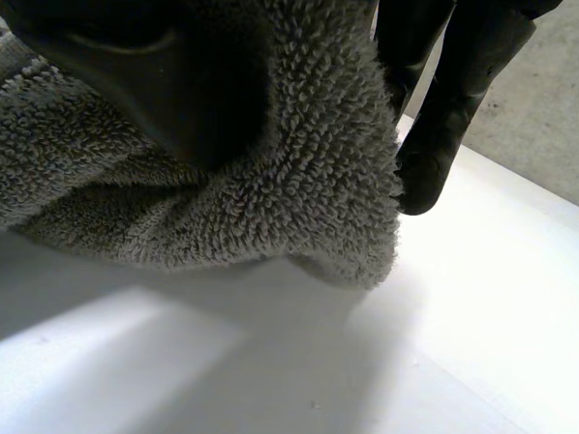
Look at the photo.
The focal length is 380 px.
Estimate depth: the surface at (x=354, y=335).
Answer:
18 centimetres
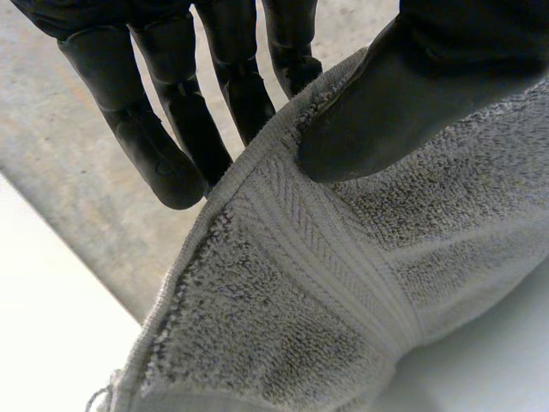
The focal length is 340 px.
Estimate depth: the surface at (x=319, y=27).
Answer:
72 centimetres
